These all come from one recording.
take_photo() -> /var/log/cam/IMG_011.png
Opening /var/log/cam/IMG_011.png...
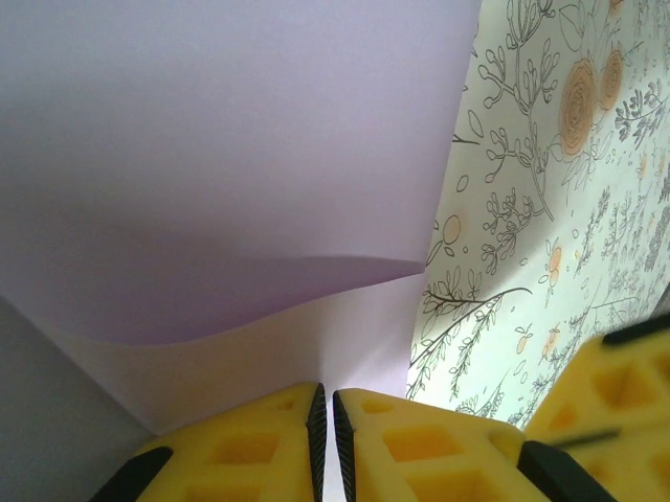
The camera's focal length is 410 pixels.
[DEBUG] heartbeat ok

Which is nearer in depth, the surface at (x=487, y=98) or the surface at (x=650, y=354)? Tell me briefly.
The surface at (x=650, y=354) sits closer.
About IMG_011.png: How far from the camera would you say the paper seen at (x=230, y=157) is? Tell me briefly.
It's about 2.7 inches away.
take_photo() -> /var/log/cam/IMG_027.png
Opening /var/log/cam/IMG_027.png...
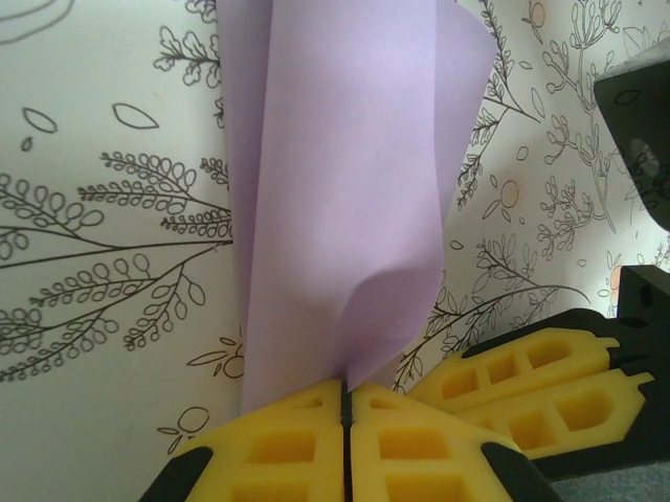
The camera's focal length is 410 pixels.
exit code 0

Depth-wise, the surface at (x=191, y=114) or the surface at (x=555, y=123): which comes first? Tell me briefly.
The surface at (x=191, y=114), it seems.
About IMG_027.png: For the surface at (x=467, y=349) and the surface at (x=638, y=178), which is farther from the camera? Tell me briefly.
The more distant is the surface at (x=467, y=349).
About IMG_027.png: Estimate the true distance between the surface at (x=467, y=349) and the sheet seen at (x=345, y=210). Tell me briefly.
Around 2.6 inches.
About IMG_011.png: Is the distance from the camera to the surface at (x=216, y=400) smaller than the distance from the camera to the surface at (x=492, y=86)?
Yes
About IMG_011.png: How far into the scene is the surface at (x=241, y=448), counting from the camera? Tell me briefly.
Close to 2.7 inches.
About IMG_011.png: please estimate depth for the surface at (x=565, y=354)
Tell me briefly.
Looks like 9.1 inches.
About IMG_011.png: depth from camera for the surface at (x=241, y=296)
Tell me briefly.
The depth is 3.0 inches.
